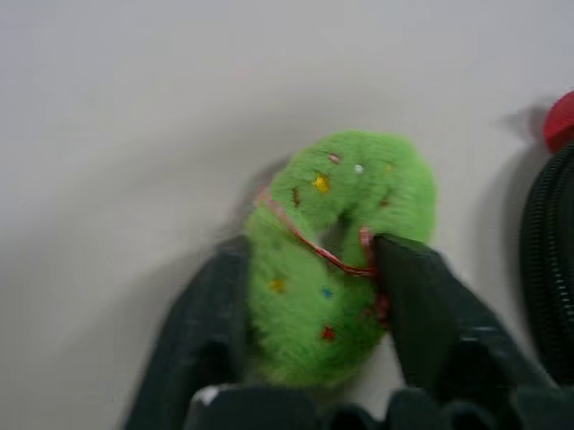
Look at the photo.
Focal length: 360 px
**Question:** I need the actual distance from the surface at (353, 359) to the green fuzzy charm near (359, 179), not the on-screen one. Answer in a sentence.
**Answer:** The estimated distance from the green fuzzy charm near (359, 179) to the surface at (353, 359) is 52 mm.

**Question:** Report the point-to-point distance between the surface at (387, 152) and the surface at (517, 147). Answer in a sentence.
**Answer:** The segment joining the surface at (387, 152) and the surface at (517, 147) has a length of 59 mm.

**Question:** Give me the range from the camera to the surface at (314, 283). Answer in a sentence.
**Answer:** The surface at (314, 283) appears at a camera distance of 94 mm.

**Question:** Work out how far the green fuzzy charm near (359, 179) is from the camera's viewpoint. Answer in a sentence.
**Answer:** Seen from the camera, the green fuzzy charm near (359, 179) lies at a depth of 110 mm.

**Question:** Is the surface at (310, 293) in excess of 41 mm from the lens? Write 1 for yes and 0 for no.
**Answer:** 1

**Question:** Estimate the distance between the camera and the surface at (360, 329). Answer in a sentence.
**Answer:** The distance from the camera to the surface at (360, 329) comes out to 92 mm.

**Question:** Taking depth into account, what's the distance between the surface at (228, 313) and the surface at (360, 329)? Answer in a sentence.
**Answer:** distance from the surface at (228, 313) to the surface at (360, 329) is roughly 40 mm

